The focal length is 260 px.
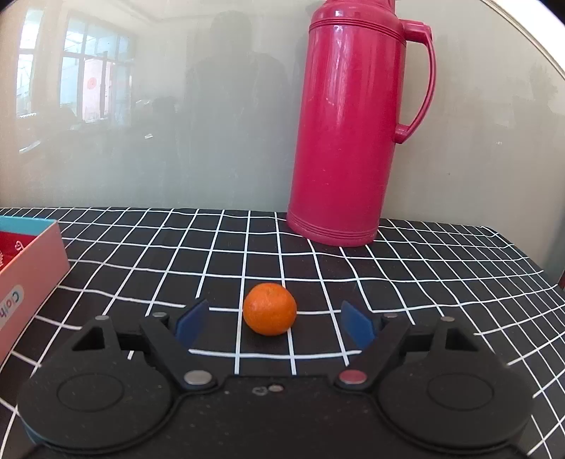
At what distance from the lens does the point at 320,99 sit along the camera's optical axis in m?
0.27

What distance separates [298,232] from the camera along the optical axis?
34.3 centimetres

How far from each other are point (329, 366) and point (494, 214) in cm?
57.9

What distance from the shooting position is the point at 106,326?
0.07 metres

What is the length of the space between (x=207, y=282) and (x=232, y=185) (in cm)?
21.2

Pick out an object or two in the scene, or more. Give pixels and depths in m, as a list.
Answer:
- tabletop (424, 268): 0.291 m
- flask (348, 120): 0.269 m
- mandarin (270, 314): 0.177 m

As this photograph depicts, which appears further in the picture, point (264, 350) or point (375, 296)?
point (375, 296)

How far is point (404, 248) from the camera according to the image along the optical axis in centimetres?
33.4

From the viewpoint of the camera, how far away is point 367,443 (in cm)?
3.6

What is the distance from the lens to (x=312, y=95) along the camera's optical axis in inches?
10.97

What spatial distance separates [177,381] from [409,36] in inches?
14.65

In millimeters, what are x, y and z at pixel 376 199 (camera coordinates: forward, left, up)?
(314, -126, 51)

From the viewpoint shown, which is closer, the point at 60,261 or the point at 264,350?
the point at 264,350

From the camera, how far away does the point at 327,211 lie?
1.031 ft

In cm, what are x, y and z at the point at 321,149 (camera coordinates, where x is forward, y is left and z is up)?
(29.5, -5.2, 10.6)

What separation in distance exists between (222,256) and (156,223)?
12.4 cm

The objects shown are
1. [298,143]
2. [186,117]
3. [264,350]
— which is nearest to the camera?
[264,350]

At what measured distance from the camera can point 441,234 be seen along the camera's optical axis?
393mm
